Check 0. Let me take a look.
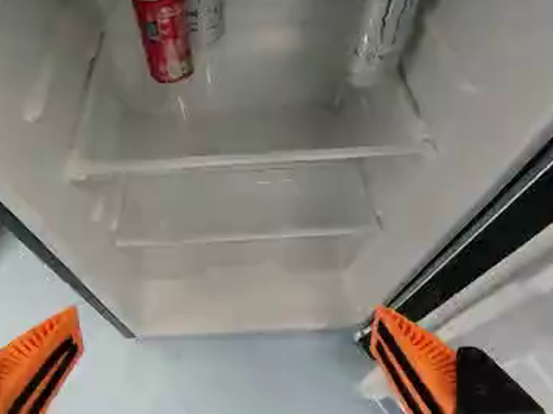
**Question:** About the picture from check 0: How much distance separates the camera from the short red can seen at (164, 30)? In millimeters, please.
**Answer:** 406

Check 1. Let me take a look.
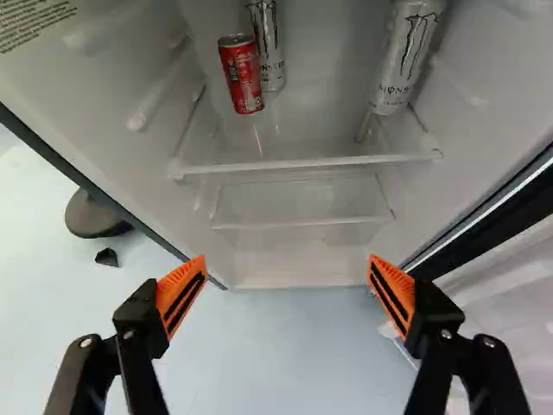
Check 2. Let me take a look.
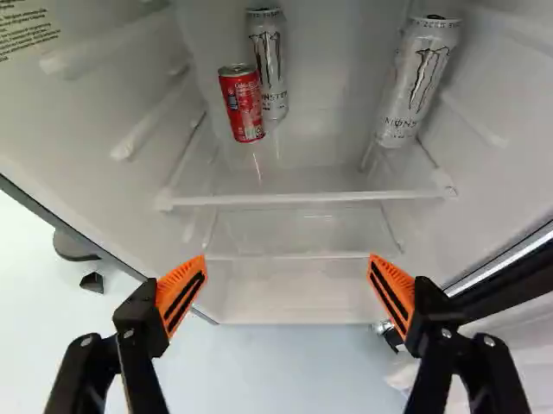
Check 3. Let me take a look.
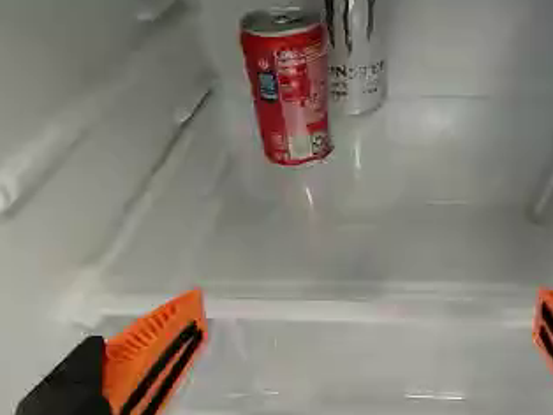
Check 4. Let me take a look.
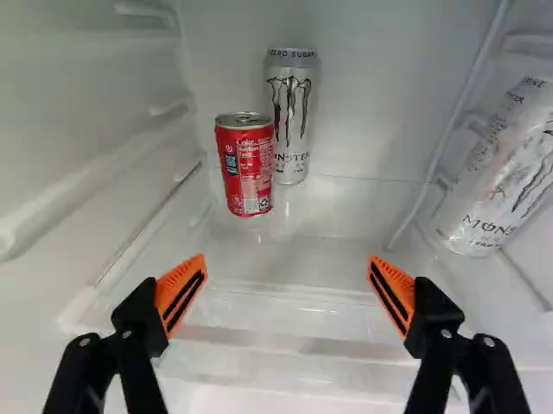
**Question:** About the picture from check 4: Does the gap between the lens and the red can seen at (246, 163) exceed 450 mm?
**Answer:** no

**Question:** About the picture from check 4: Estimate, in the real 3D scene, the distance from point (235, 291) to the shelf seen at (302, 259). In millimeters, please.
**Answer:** 136

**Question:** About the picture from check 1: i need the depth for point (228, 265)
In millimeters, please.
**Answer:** 565

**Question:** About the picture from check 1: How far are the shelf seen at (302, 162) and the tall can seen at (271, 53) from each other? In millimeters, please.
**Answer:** 216

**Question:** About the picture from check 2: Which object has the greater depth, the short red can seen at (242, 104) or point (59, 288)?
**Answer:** point (59, 288)

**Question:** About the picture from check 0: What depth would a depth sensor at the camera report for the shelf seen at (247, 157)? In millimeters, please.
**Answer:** 405

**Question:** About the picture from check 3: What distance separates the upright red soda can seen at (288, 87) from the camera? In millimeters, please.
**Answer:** 282

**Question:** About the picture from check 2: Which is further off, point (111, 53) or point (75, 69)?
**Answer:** point (111, 53)

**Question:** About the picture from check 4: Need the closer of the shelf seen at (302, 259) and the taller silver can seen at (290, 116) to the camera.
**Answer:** taller silver can

